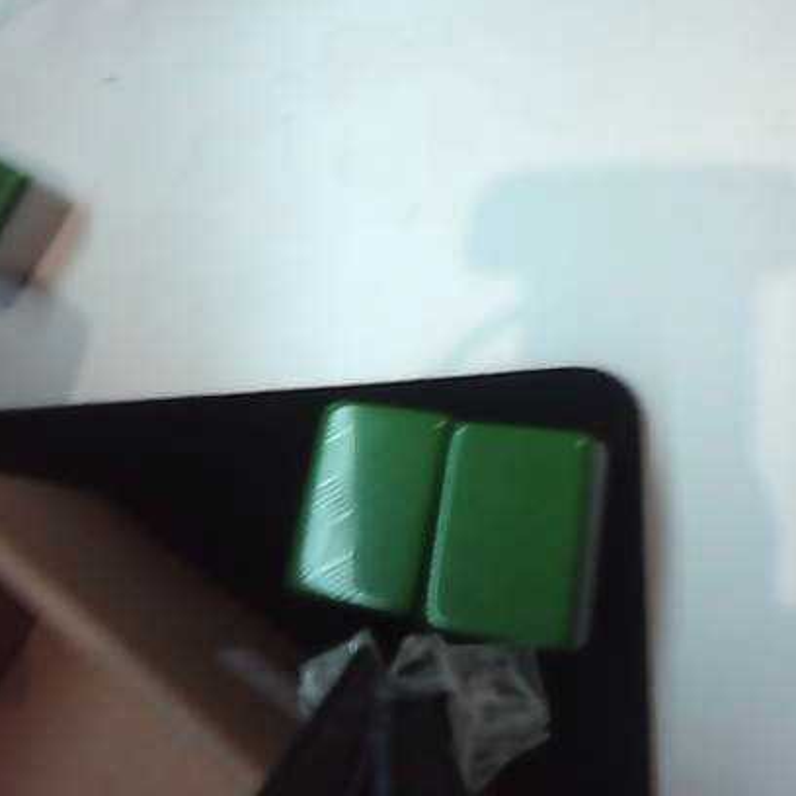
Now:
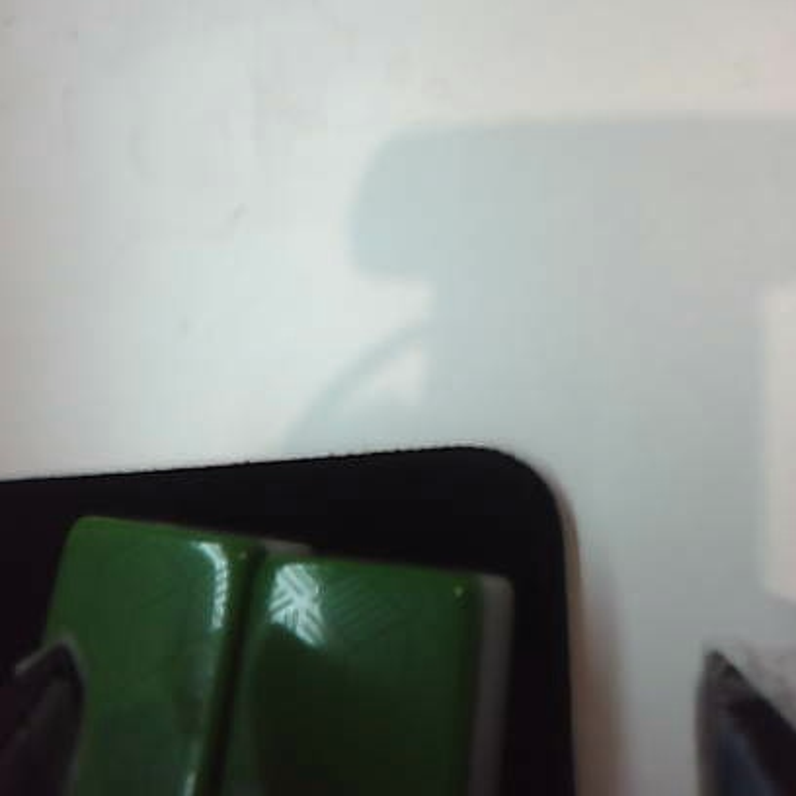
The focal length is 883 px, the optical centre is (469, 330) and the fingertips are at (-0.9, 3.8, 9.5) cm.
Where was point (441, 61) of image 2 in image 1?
[551, 113]
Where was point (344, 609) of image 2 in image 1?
[503, 456]
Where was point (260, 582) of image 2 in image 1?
[451, 441]
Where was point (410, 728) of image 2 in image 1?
[548, 523]
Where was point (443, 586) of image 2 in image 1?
[568, 441]
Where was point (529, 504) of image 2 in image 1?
[616, 402]
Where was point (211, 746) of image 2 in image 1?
[425, 536]
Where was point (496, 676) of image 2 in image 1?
[596, 504]
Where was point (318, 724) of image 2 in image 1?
[490, 523]
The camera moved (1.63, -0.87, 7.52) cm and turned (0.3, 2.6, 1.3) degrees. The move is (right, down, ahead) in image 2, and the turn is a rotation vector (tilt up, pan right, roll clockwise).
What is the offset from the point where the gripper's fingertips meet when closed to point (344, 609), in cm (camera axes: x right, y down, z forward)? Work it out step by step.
In image 1: (503, 456)
Lens distortion: small
With the camera's turn undone = (503, 456) rotated by (-0.3, -2.6, -1.3) degrees = (466, 460)
Shift in y = 460 − 609 = -149 px
Pixels from centre = 460 − 330 = 130 px
Depth = (focal length × move down − pixels from centre × move ahead) / shift = (883 × (-0.87) − 130 × 7.52) / (-149) = (-768.21 − 977.6) / (-149) = -1745.81 / (-149) = 11.7 cm
Right of the camera = (x − centre x) × depth / focal length = (344 − 469) × 11.7 / 883 = -1.7 cm
Down from the camera = (y − centre y) × depth / focal length = (609 − 330) × 11.7 / 883 = 3.7 cm
Offset = (right, down, depth) − fingertips = (-1.7, 3.7, 11.7) − (-0.9, 3.8, 9.5) = (-0.8, -0.1, 2.2) cm
Between the fingers? no
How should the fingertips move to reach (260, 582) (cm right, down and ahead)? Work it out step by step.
In image 1: (451, 441)
Lens distortion: small
With the camera's turn undone = (451, 441) rotated by (-0.3, -2.6, -1.3) degrees = (413, 447)
Shift in x = 413 − 260 = 153 px
Pixels from centre = 413 − 469 = -56 px
Depth = (focal length × move right − pixels from centre × move ahead) / shift = (883 × 1.63 − (-56) × 7.52) / 153 = (1439.29 − (-421.12)) / 153 = 1860.41 / 153 = 12.2 cm
Right of the camera = (x − centre x) × depth / focal length = (260 − 469) × 12.2 / 883 = -2.9 cm
Down from the camera = (y − centre y) × depth / focal length = (582 − 330) × 12.2 / 883 = 3.5 cm
Offset = (right, down, depth) − fingertips = (-2.9, 3.5, 12.2) − (-0.9, 3.8, 9.5) = (-2.0, -0.3, 2.7) cm
Between the fingers? no
